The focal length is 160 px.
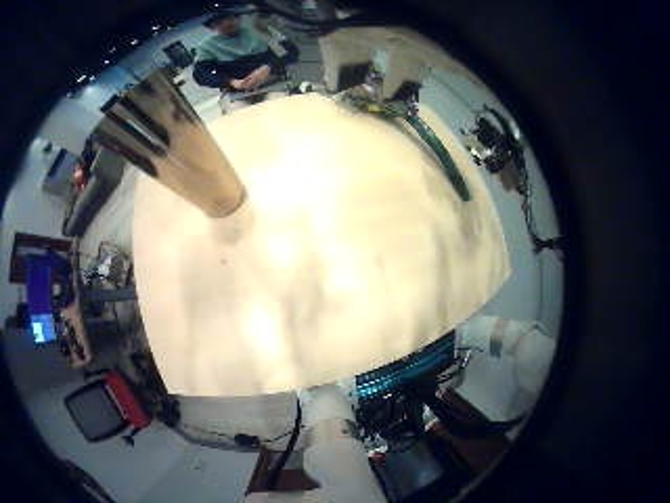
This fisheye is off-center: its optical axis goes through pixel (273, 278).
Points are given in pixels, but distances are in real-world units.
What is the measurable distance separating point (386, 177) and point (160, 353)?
2.284ft

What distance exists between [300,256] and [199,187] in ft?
0.667

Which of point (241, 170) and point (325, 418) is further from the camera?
point (241, 170)

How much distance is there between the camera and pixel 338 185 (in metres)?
0.277

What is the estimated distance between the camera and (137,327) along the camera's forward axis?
1058 mm

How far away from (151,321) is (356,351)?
0.485 meters

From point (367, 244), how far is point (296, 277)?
0.150 meters

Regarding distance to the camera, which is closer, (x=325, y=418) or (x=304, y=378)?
(x=325, y=418)

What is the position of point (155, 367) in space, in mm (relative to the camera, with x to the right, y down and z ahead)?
(-1177, 866, 1151)

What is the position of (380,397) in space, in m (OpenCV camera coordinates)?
(0.274, 0.313, 0.301)

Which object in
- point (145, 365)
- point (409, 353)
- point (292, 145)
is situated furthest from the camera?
point (145, 365)

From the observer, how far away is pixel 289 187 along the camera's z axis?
0.954ft

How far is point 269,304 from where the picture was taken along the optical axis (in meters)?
0.290

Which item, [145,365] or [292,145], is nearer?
[292,145]

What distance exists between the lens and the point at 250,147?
1.010 feet

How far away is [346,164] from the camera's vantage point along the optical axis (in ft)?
0.901

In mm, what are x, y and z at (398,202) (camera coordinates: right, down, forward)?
(259, -163, 256)

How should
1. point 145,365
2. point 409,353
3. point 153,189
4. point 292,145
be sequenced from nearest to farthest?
1. point 409,353
2. point 292,145
3. point 153,189
4. point 145,365

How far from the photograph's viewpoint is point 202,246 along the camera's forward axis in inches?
12.38

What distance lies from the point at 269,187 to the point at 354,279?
0.251 metres

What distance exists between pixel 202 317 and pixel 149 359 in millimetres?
1477

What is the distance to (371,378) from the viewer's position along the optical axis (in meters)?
0.314

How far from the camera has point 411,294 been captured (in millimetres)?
249
